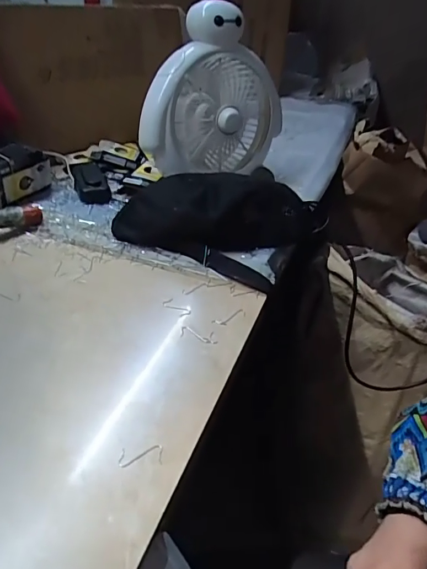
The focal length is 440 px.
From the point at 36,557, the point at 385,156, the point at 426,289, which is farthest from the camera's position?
the point at 385,156

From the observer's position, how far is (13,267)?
0.553 m

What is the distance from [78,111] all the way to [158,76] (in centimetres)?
41.4

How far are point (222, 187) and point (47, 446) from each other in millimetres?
383

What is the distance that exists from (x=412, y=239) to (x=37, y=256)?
0.796 meters

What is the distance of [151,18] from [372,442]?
0.864 metres

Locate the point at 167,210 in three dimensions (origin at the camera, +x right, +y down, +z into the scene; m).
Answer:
(-0.058, -0.095, 0.563)

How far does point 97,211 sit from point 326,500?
28.75 inches

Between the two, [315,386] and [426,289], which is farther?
[426,289]

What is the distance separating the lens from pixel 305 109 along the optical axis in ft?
3.996

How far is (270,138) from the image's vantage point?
78.6cm

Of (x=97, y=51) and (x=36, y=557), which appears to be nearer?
(x=36, y=557)

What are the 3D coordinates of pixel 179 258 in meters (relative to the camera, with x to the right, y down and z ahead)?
(-0.045, -0.035, 0.587)

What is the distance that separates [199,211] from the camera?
0.565 meters

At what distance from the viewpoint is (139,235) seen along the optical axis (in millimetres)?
606

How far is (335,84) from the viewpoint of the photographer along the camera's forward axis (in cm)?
136.6

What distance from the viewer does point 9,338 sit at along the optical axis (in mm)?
448

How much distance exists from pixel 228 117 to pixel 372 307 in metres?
0.374

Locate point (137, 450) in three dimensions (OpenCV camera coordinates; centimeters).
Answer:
(-6.2, 13.6, 35.9)

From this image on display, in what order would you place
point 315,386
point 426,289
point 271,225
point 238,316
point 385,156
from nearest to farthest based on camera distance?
point 238,316 → point 271,225 → point 315,386 → point 426,289 → point 385,156

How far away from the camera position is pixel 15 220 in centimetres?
60.4

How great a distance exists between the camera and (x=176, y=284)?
0.545m
